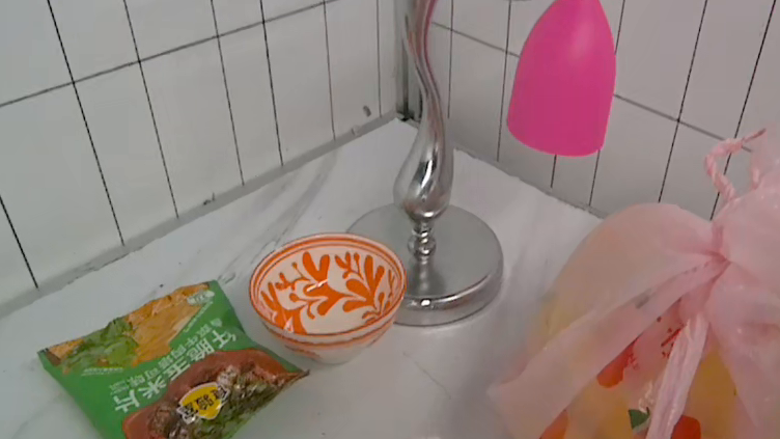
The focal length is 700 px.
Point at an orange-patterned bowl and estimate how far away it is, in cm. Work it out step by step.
Location: (326, 290)
Opposite edges: (268, 329), (393, 253)
Size in the image = √((393 - 268)² + (329 - 253)²) = 146 px
True size ≈ 10.9 cm
Distance from the camera = focal length × true size / size in the image = 700 × 10.9 / 146 = 52.3 cm
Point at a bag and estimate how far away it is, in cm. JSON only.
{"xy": [705, 333], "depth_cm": 36.6}
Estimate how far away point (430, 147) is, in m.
0.565
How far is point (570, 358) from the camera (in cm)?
42.4
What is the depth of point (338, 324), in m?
0.547
